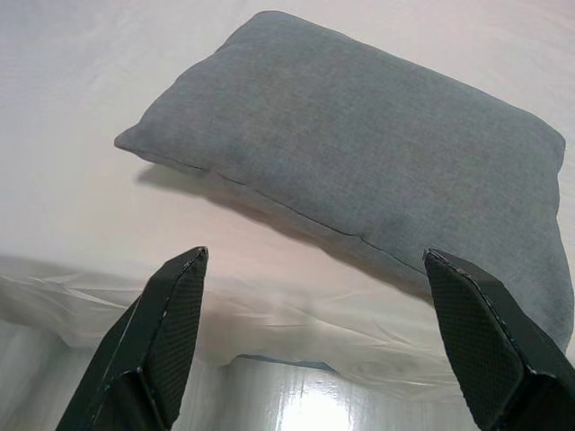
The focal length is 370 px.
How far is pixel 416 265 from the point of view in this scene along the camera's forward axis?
0.285 m

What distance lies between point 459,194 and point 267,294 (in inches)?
7.43

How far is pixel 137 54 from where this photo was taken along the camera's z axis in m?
0.508

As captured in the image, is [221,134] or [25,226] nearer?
[221,134]

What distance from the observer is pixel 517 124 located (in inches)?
13.15

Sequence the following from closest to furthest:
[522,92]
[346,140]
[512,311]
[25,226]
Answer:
1. [512,311]
2. [346,140]
3. [25,226]
4. [522,92]

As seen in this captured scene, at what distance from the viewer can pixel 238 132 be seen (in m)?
0.290

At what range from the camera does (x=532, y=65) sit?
22.70 inches

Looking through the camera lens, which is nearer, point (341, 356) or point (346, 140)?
point (346, 140)

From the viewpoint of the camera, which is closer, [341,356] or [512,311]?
[512,311]

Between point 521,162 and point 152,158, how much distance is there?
0.307 m

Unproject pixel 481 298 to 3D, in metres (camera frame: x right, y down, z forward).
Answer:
(0.043, 0.019, 0.081)

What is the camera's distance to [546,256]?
0.280 m

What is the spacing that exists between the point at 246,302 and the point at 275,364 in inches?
15.98

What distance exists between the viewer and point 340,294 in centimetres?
35.2

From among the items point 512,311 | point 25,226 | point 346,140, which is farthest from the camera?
point 25,226

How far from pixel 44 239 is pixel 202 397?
44.7 centimetres

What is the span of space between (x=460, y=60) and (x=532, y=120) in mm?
256

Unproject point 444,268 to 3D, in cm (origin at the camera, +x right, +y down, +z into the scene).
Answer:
(4.3, 1.5, 9.9)

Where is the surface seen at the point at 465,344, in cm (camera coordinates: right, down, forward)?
(4.3, 3.2, 8.7)

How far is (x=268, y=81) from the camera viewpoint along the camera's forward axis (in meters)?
0.312

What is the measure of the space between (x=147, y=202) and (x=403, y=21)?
501mm

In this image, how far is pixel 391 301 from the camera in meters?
0.353
